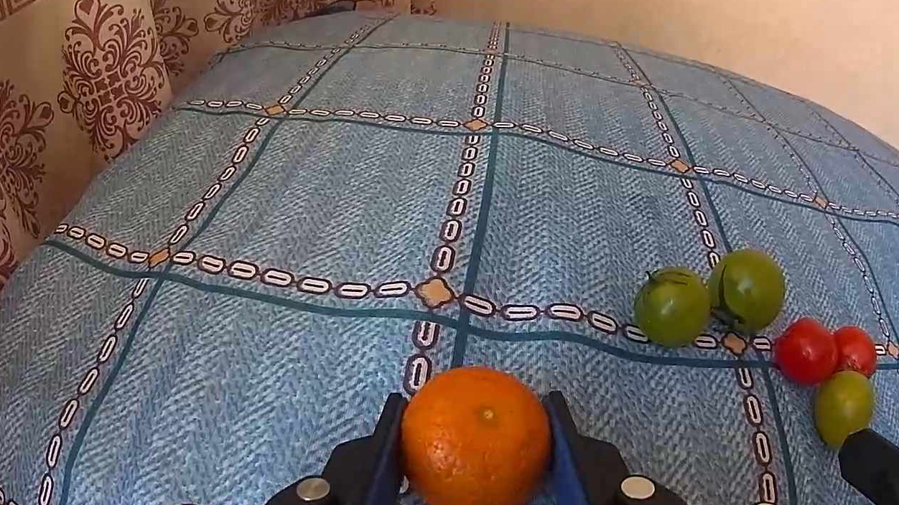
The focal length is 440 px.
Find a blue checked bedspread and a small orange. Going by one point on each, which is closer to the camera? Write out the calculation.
Blue checked bedspread: pixel (365, 205), depth ≈ 18.9 cm
Small orange: pixel (473, 432), depth ≈ 9.4 cm
Compare the depths: 9.4 < 18.9
Closer to the camera: small orange
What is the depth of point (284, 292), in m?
0.155
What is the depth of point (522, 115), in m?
0.250
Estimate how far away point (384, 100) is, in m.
0.254
